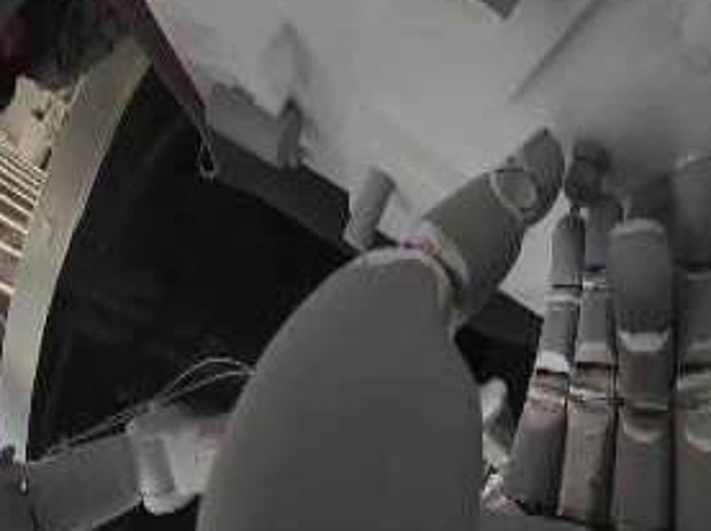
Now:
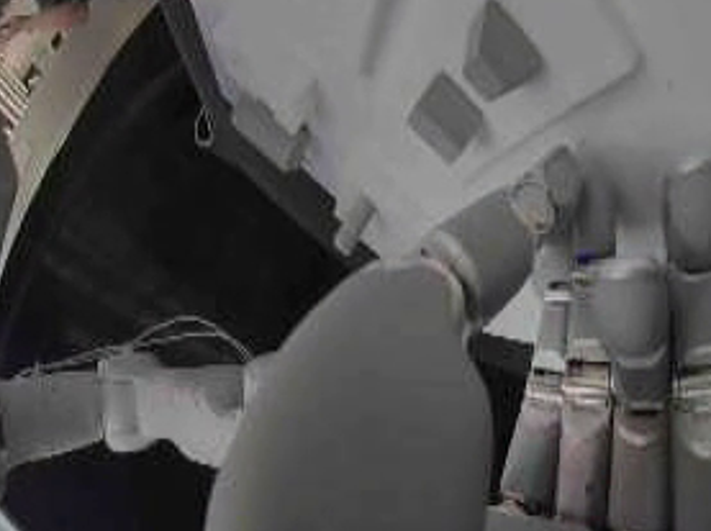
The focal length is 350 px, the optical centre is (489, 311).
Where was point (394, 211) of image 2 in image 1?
[416, 181]
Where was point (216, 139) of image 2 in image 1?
[223, 168]
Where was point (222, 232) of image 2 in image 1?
[244, 262]
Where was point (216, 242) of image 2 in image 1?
[240, 273]
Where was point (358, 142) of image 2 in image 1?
[357, 97]
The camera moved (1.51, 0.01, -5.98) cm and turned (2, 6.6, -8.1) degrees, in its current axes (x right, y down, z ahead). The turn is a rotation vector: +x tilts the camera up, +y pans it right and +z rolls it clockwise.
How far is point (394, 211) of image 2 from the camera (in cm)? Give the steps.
Match in image 1: (416, 181)
Lens distortion: too large to triangulate
Estimated depth ~ 25.3 cm
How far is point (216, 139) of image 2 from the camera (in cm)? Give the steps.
Match in image 1: (223, 168)
Lens distortion: too large to triangulate
Estimated depth ~ 48.0 cm
